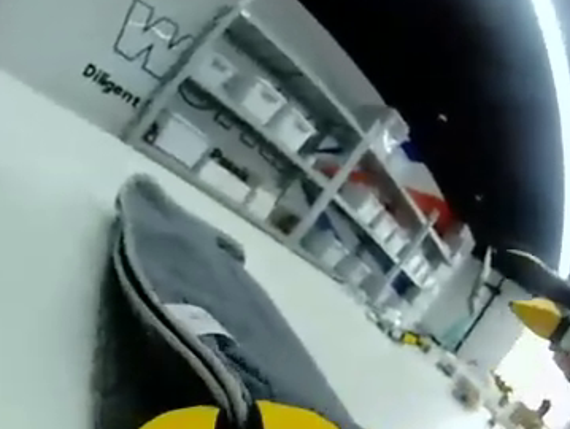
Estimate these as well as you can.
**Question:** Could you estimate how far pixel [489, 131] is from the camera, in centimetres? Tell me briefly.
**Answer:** 298 cm from the camera.

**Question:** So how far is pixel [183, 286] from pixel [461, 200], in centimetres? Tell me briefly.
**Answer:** 518 cm or so.

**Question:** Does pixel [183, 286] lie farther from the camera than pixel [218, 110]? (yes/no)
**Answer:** no

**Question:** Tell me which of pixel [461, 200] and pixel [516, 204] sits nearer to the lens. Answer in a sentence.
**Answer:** The nearer one is pixel [516, 204].

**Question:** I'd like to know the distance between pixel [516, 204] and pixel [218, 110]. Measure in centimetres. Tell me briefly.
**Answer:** Close to 376 cm.

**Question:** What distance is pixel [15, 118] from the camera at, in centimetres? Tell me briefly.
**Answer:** Depth: 36 cm.

